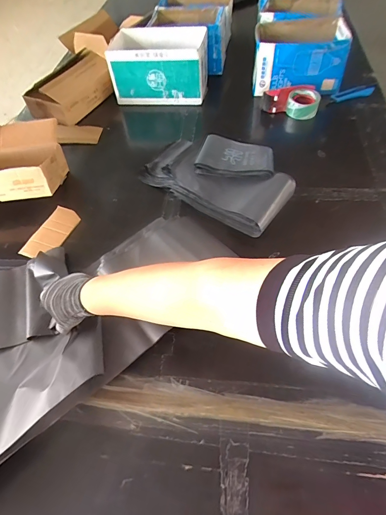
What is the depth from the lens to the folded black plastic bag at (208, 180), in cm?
79.6
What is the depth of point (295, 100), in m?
0.93
